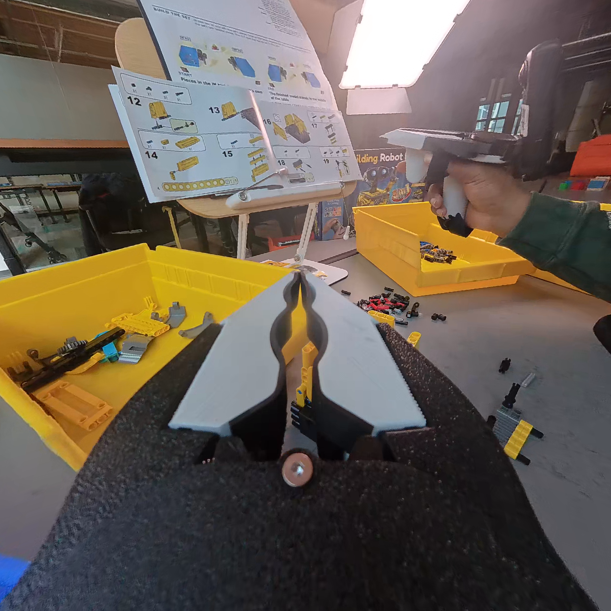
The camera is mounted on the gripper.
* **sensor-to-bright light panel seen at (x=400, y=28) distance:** 53.4 centimeters
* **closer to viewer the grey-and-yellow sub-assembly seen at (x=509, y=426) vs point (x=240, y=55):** the grey-and-yellow sub-assembly seen at (x=509, y=426)
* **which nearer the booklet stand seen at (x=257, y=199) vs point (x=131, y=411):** point (x=131, y=411)
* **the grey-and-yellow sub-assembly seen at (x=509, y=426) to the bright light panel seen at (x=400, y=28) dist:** 73.6 centimeters
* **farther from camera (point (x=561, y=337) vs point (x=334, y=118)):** point (x=334, y=118)
